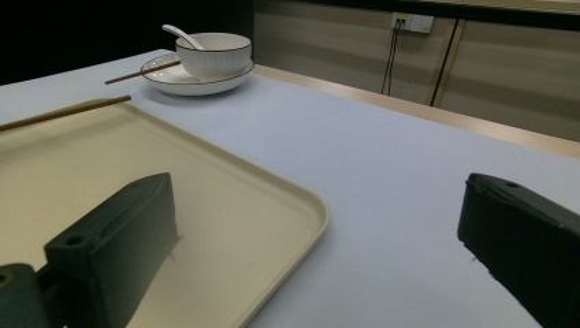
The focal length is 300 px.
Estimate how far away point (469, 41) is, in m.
1.376
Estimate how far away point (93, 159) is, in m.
0.313
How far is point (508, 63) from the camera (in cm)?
133.2
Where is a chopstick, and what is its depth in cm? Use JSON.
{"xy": [85, 107], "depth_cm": 38.5}
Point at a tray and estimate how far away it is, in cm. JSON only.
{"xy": [252, 219], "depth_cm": 24.8}
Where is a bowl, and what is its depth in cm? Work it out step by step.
Location: (220, 62)
Opposite edges: (178, 56), (251, 56)
Span in pixels = 251 - 178 = 73 px
Actual span ≈ 11.1 cm
Depth = focal length · actual span / span in pixels = 300 · 11.1 / 73 = 45.6 cm
